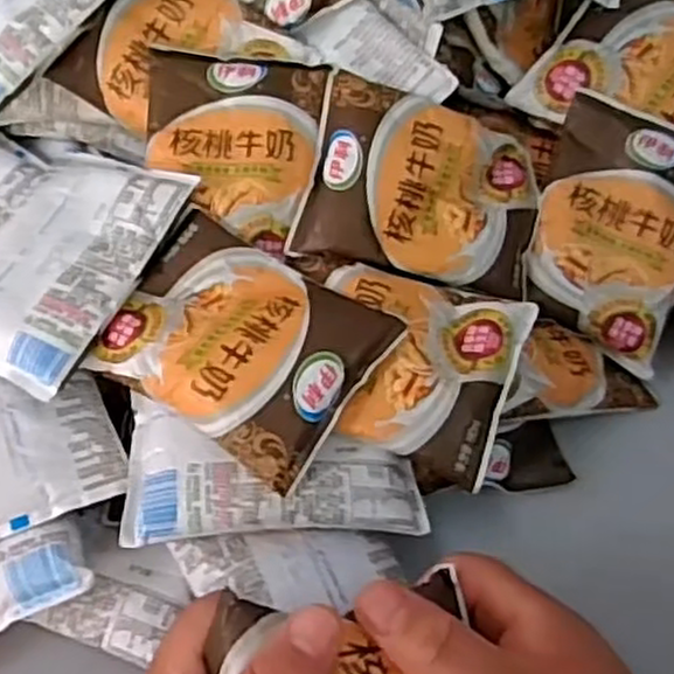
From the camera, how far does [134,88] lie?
448 millimetres

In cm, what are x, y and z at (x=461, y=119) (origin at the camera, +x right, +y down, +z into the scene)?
(6.5, -11.3, 44.0)

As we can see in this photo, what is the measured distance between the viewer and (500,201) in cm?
44.5

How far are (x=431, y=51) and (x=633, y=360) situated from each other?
0.634 feet

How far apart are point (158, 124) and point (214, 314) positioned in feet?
0.382

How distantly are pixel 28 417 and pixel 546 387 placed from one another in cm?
24.3

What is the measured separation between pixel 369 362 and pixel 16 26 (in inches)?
9.91

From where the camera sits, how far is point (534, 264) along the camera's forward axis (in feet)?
1.471

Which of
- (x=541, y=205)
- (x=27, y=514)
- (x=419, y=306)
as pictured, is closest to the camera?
(x=27, y=514)

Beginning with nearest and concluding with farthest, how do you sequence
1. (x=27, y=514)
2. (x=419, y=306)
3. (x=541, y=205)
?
(x=27, y=514), (x=419, y=306), (x=541, y=205)

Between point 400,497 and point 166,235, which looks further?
point 166,235

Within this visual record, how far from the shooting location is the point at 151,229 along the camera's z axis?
16.21 inches

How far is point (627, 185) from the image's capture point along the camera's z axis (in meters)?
0.446

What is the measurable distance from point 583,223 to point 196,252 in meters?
0.200

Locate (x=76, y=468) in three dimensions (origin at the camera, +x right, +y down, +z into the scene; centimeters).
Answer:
(-11.4, 5.8, 37.0)

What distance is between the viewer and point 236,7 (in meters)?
0.449

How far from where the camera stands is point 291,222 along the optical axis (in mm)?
434

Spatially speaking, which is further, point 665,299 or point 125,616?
point 665,299

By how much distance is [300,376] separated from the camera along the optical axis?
0.372m

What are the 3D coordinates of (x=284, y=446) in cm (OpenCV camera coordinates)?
(-2.2, 4.7, 36.2)

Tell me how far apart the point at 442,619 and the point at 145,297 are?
0.689 feet

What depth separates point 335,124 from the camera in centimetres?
43.0

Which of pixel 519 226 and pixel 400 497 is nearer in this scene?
pixel 400 497
